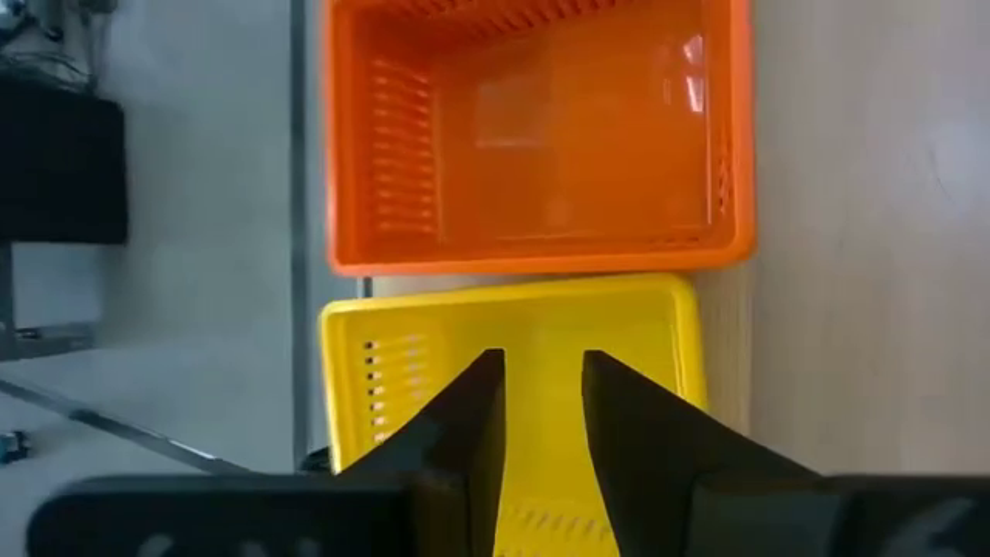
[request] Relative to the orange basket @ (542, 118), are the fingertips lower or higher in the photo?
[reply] In the photo, the fingertips appear lower than the orange basket @ (542, 118).
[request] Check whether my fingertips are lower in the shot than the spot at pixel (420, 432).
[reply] No.
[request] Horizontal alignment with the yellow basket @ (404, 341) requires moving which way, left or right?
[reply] Hmm, left.
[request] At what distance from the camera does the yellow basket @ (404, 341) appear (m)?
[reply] Roughly 0.279 m.
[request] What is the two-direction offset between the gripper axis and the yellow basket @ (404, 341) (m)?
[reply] It's 0.064 m to the left and 0.070 m down.
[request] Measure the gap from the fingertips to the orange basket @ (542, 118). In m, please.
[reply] Around 0.204 m, I'd say.
